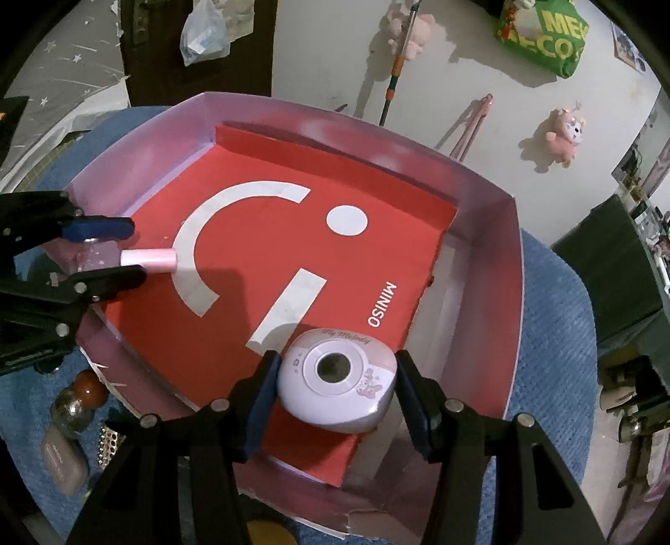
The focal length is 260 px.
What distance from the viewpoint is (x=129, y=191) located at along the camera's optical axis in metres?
0.172

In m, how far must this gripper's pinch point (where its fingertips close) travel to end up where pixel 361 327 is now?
0.035

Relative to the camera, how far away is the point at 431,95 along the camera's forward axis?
0.812 metres

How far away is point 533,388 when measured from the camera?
0.502ft

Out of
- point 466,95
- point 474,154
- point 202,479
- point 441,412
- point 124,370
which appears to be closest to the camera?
point 202,479

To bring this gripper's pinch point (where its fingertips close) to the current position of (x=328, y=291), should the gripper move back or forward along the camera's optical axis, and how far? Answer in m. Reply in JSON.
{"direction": "forward", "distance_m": 0.039}

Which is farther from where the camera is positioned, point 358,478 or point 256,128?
point 256,128

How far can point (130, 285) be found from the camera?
0.408ft

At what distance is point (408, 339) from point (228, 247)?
0.142 meters

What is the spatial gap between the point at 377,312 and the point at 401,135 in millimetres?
131

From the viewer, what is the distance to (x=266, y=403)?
0.089 metres

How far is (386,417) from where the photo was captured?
0.135 metres

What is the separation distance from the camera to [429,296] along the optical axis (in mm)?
177

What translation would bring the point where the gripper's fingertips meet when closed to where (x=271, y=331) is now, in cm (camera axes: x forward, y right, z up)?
(2.1, -4.0, 1.2)

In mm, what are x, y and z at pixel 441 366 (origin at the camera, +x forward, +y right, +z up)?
(154, 70, -49)

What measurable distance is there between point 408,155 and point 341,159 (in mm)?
56

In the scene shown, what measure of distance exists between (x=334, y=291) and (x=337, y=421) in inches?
3.66

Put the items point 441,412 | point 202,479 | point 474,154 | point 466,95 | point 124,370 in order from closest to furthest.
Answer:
point 202,479 < point 441,412 < point 124,370 < point 466,95 < point 474,154

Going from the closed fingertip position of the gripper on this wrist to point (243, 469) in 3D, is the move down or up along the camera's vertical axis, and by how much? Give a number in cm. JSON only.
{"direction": "down", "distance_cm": 4.4}

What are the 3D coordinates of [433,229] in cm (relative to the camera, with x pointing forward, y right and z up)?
(19.8, 8.1, 5.1)

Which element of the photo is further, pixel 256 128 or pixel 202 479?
pixel 256 128

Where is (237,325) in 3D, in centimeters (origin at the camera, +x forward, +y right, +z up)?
(15.0, -6.1, -2.1)

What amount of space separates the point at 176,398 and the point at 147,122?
23.4cm

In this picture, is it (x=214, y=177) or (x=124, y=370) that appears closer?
(x=124, y=370)

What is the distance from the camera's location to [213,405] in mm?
72

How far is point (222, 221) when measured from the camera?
0.186 meters

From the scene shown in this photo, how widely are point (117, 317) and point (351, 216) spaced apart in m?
0.198
